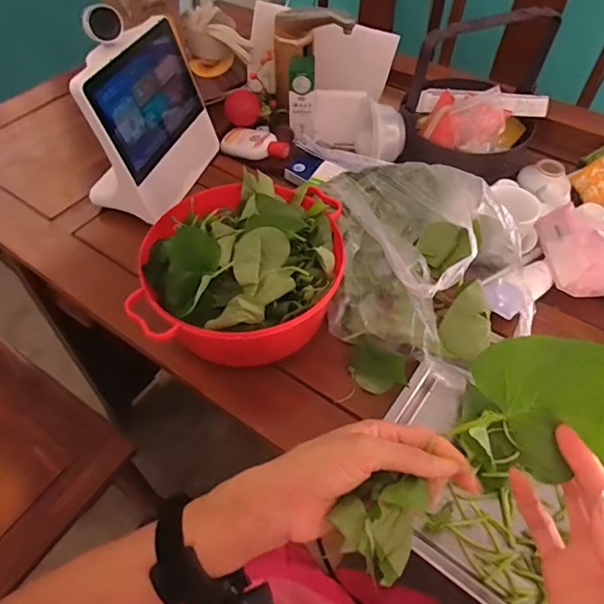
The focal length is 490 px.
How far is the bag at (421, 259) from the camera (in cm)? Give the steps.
Edges: (346, 259), (522, 259)
Real size ≈ 20.0 cm
Apparent size = 522 - 346 = 176 px
Distance from the camera = focal length · real size / apparent size = 490 · 20.0 / 176 = 55.7 cm
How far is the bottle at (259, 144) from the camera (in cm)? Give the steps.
Edges: (220, 146), (289, 145)
Real size ≈ 11.6 cm
Apparent size = √((289 - 220)² + (146 - 145)²) = 69 px
Distance from the camera = focal length · real size / apparent size = 490 · 11.6 / 69 = 82.4 cm
